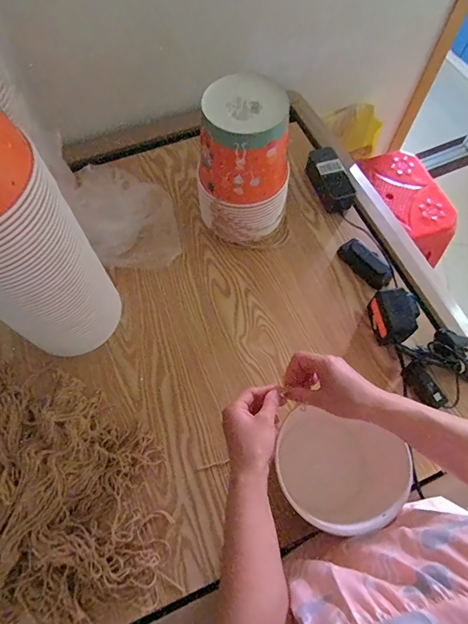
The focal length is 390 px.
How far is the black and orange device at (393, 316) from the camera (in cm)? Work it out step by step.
Endpoints: (393, 288), (393, 344)
Physical span ≈ 9.4 cm
Span in pixels = 344 − 288 = 56 px
Depth = focal length × physical span / span in pixels = 390 × 9.4 / 56 = 65.5 cm
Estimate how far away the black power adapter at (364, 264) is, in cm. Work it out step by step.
Endpoints: (341, 245), (389, 283)
Physical span ≈ 11.5 cm
Span in pixels = √((389 − 341)² + (283 − 245)²) = 61 px
Depth = focal length × physical span / span in pixels = 390 × 11.5 / 61 = 73.5 cm
